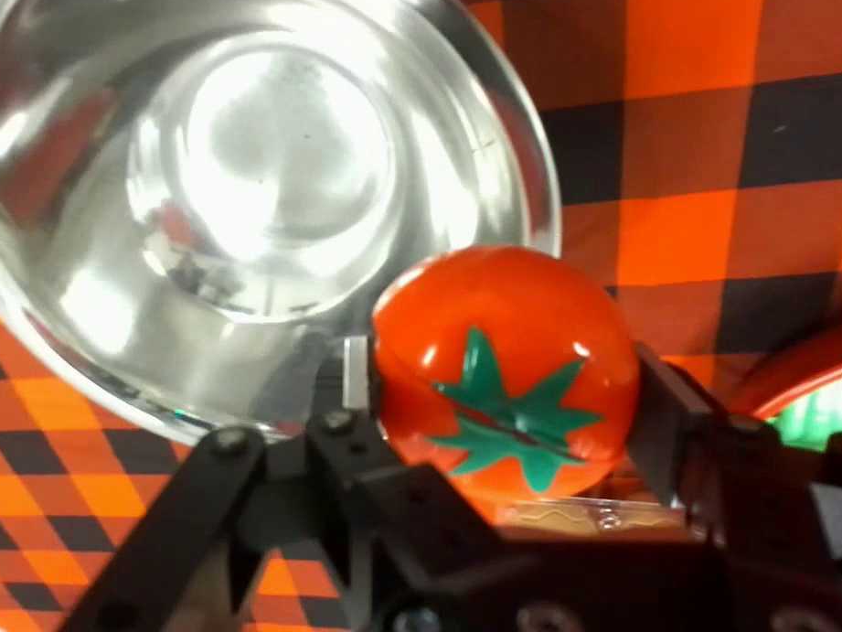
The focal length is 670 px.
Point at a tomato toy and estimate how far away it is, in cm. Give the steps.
Pixel: (503, 294)
Edges: (468, 249), (541, 496)
Size in pixels = sqrt((541 - 468)**2 + (496 - 249)**2) = 258 px
Actual size ~ 5.6 cm
Depth = focal length * actual size / size in pixels = 670 * 5.6 / 258 = 14.5 cm
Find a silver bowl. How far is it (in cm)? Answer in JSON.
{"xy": [73, 203], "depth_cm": 23.3}
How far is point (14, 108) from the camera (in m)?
0.20
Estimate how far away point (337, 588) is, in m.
0.12
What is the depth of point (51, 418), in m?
0.40
